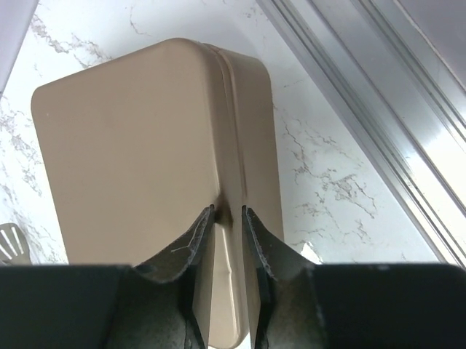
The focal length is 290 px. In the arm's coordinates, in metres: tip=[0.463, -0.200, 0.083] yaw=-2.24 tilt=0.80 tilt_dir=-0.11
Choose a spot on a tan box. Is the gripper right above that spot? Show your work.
Tan box: pixel (159, 134)
Spot straight below the gripper: (243, 204)
Error right in the picture ≈ -0.045 m
Error up in the picture ≈ 0.041 m
Picture right, in the arm's axes = (cos(yaw), sin(yaw)) = (cos(-2.24), sin(-2.24)) = (-0.620, -0.784)
Picture up, in the arm's axes = (-sin(yaw), cos(yaw)) = (0.784, -0.620)
Move = error right × picture right + error up × picture up = -0.045 × (-0.620, -0.784) + 0.041 × (0.784, -0.620) = (0.060, 0.010) m
Goal = tip + move = (0.463, -0.200) + (0.060, 0.010) = (0.523, -0.190) m
Distance to move = √(0.060² + 0.010²) = 0.061 m
Lined up (within 0.02 m)? 0.061 ≥ 0.02, so no
